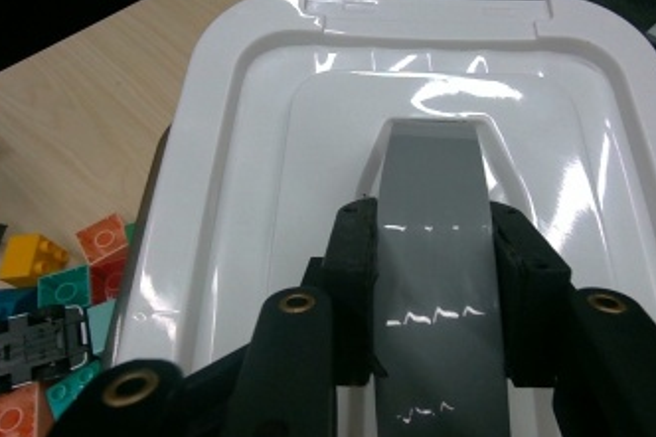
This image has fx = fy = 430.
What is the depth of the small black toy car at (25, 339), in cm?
25.7
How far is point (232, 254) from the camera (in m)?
0.125
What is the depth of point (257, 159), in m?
0.147
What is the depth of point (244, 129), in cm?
15.4
